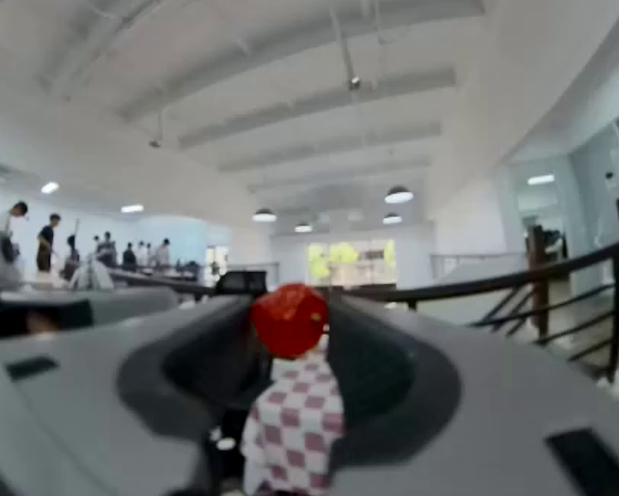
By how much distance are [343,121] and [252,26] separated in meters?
2.761

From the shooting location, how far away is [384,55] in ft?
8.267

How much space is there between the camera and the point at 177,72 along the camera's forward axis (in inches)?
94.64

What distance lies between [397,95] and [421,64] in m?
0.658

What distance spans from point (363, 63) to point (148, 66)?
10.742 ft

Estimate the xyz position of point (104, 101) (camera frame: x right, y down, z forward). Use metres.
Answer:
(-3.686, -2.408, 2.580)

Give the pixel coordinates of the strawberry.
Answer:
(290, 319)

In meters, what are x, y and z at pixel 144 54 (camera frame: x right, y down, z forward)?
(-2.252, -2.512, 1.896)

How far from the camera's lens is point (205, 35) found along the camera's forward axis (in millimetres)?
1881

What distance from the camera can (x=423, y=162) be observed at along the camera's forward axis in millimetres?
5900

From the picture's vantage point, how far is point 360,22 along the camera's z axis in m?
1.836

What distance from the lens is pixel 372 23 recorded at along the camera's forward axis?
5.930 feet

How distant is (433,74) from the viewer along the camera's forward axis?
2.896 metres

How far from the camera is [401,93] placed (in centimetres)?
321.5

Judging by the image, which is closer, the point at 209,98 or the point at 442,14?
the point at 442,14

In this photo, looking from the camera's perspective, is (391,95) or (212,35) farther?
(391,95)

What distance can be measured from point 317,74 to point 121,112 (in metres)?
3.814

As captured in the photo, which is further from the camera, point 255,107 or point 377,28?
point 255,107
